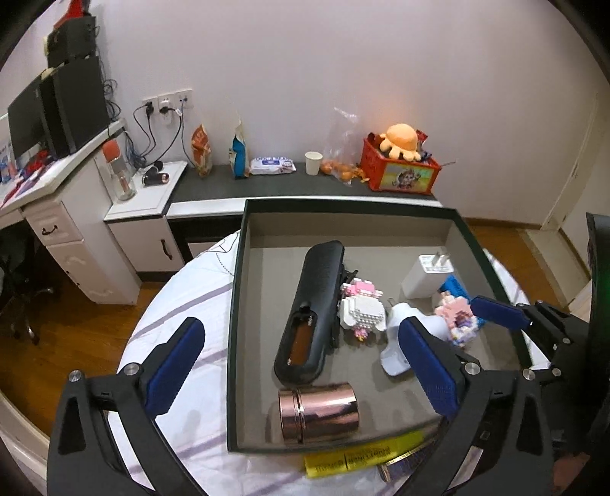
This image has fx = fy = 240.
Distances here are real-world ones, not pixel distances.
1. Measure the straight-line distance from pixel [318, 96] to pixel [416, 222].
831 millimetres
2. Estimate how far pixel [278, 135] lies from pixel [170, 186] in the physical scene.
514 millimetres
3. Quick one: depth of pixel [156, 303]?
220 millimetres
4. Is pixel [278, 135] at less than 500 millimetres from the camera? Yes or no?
no
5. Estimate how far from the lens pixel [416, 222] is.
282 millimetres
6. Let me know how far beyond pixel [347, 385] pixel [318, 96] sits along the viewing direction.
691 millimetres
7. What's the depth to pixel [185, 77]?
688 millimetres
